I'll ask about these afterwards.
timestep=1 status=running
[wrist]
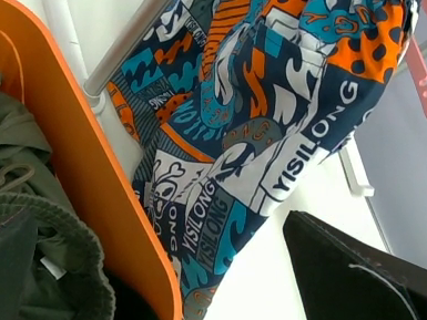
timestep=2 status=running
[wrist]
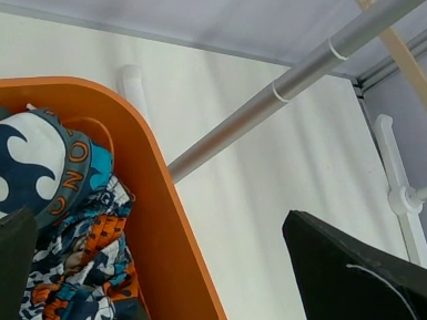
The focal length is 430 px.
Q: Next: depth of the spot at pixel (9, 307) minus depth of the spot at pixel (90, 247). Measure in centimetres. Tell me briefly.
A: -24.5 cm.
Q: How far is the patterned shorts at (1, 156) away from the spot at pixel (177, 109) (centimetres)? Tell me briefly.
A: Best guess: 37.2 cm.
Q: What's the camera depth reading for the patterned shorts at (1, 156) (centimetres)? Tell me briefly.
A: Depth: 30.7 cm.
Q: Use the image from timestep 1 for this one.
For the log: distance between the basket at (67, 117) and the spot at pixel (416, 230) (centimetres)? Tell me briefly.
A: ~72.4 cm
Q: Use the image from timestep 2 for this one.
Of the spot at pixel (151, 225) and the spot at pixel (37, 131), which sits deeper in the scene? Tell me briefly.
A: The spot at pixel (151, 225) is further.
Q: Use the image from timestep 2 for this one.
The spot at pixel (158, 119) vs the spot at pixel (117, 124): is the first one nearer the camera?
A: No
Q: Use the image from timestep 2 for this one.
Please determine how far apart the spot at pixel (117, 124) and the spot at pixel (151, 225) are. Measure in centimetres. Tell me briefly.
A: Around 10.1 cm, point to point.
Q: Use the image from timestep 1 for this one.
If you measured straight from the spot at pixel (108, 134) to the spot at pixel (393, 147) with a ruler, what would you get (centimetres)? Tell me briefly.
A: Looks like 58.3 cm.
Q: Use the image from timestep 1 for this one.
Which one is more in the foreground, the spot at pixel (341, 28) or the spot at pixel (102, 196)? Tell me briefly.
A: the spot at pixel (341, 28)
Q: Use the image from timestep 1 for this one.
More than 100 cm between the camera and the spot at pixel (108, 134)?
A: No
